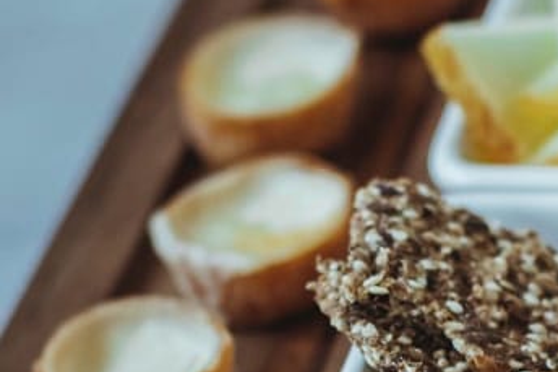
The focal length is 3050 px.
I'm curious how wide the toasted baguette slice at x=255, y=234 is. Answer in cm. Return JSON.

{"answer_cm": 3.7}

